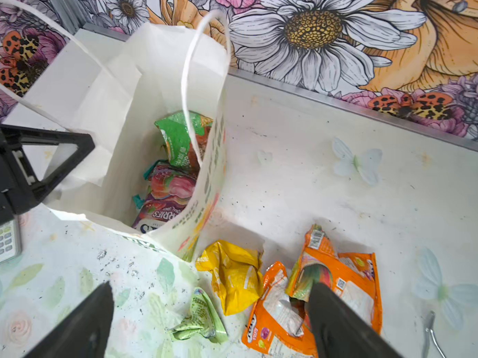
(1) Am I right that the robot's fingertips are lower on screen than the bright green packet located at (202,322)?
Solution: No.
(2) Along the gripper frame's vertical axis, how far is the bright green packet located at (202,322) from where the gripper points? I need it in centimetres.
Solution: Down 25.7 centimetres.
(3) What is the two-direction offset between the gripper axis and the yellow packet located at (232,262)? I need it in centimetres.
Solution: Right 3.6 centimetres, down 19.6 centimetres.
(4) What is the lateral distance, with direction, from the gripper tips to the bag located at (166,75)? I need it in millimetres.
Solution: Left 59 millimetres.
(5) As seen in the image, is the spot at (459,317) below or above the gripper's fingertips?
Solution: Below.
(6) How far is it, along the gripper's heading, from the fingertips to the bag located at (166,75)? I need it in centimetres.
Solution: 27.9 centimetres.
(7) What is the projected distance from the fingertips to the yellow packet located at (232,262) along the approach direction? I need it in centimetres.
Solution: 19.0 centimetres.
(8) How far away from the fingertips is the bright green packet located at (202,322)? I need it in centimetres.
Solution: 29.4 centimetres.
